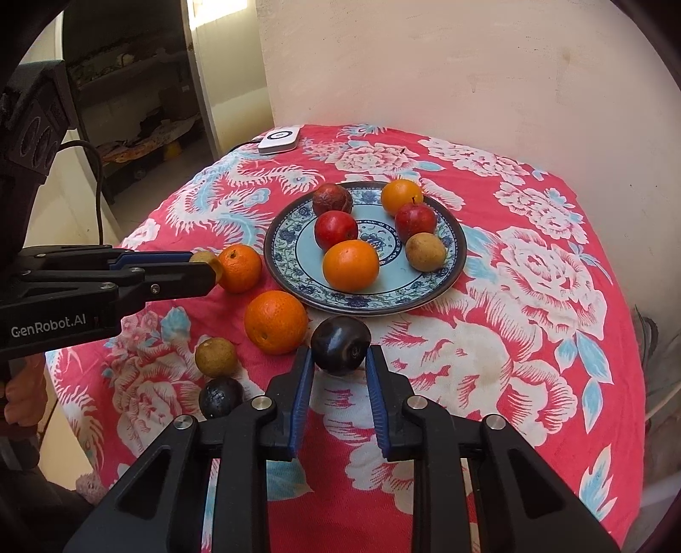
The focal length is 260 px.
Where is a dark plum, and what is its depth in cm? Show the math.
Pixel: (341, 344)
Opposite edges: (329, 372), (349, 317)
Size in pixels = √((349 − 329)² + (372 − 317)²) = 59 px
True size ≈ 2.6 cm
Depth = focal length × true size ÷ size in pixels = 260 × 2.6 ÷ 59 = 11.5 cm
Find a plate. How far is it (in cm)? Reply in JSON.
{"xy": [451, 272], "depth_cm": 15.9}
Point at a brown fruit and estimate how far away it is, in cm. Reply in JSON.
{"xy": [216, 356], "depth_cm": 12.5}
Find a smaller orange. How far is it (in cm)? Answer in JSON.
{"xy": [239, 268], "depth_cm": 16.1}
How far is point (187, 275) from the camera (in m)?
0.12
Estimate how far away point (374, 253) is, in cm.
15.3
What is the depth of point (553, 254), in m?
0.18
